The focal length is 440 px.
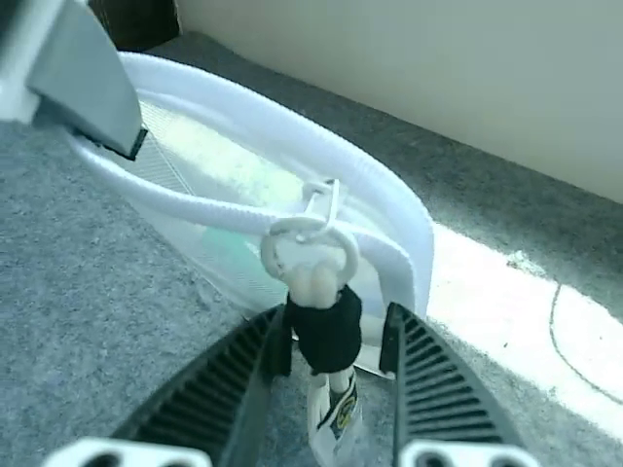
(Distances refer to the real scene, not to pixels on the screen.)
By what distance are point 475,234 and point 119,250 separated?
0.301 metres

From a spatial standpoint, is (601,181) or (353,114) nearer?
(601,181)

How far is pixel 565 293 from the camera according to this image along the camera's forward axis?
0.334 meters

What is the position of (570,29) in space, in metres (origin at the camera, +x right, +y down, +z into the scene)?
(0.201, -0.166, 0.356)

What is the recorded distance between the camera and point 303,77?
58.0 centimetres

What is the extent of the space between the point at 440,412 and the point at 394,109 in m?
0.467

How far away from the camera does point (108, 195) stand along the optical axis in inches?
16.44

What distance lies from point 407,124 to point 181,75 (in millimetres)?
401

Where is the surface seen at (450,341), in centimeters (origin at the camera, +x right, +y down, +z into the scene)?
(8.8, 7.5, 30.5)

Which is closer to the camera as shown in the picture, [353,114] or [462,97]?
[462,97]

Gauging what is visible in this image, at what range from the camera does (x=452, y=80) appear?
0.447m

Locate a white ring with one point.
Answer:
(309,243)

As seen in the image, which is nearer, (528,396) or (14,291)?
(528,396)

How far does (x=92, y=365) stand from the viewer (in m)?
0.293

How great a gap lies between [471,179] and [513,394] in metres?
0.219

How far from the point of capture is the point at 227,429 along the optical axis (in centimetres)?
8.3

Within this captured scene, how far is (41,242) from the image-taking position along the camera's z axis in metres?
0.373

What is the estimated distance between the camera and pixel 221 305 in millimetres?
326
